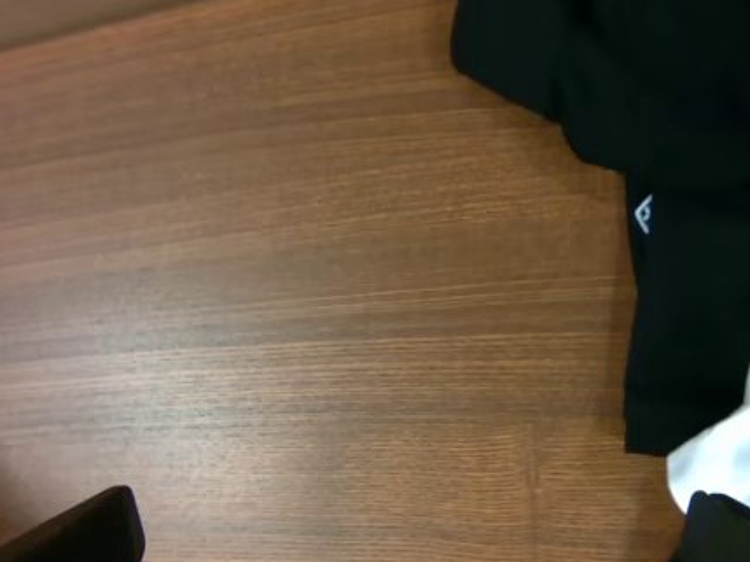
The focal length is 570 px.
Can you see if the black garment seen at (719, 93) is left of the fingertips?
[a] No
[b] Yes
[a]
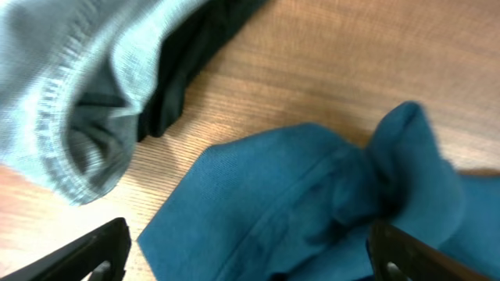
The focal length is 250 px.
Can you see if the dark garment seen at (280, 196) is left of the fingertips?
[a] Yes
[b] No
[b]
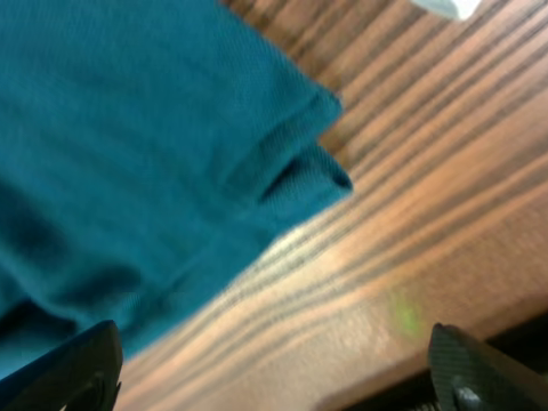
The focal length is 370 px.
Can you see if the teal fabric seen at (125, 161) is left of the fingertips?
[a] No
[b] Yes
[b]
